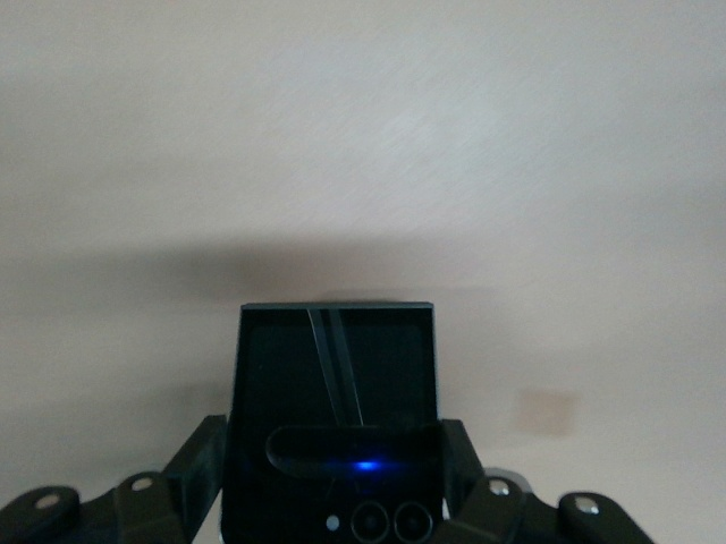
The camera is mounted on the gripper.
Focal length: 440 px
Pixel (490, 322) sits 21.1 centimeters from the camera.
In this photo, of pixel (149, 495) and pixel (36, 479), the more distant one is pixel (36, 479).
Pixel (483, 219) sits 20.3 centimeters from the camera.
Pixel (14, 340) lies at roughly 20.2 centimeters from the camera.
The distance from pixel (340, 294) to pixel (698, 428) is 19.7 centimeters.
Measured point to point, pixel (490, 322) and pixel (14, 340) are 22.4 centimeters apart.
